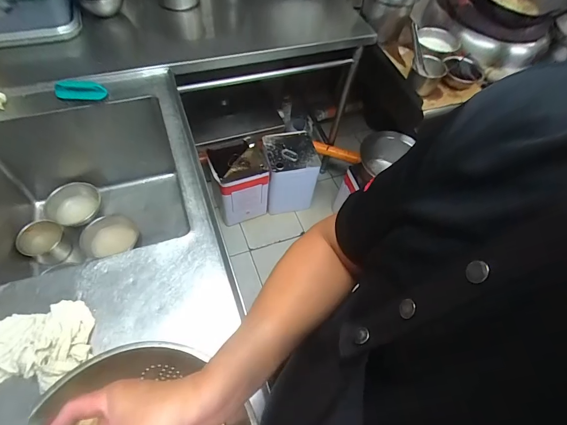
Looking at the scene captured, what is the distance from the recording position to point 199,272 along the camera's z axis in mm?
725

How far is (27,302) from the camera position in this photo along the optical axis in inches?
25.77

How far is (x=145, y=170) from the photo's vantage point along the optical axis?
4.134 feet

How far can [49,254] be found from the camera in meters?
1.04

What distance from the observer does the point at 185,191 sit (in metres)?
0.83

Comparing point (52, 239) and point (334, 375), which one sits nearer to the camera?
point (334, 375)

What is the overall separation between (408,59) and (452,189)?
1311mm

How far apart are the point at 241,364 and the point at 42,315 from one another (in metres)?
0.51

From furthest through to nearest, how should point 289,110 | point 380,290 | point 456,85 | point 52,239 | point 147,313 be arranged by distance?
point 289,110 > point 456,85 > point 52,239 > point 147,313 > point 380,290

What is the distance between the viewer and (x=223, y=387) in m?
0.33

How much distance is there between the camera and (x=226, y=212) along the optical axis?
1.61 metres

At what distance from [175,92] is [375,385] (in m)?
1.07

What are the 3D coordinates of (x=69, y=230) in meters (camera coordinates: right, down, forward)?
(-0.700, 0.058, 1.104)

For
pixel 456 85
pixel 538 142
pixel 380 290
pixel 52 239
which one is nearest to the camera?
pixel 538 142

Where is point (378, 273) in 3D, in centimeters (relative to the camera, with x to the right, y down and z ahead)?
(8.4, 5.4, 29.9)

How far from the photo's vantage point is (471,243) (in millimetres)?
225

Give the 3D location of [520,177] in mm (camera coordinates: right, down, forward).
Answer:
(150, -22, 214)

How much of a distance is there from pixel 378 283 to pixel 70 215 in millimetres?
1194

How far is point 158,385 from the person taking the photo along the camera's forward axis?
324 millimetres

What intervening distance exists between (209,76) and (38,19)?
1.785ft

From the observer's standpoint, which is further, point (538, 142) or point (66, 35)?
point (66, 35)

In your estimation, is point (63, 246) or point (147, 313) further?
point (63, 246)

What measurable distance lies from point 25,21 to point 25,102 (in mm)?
311
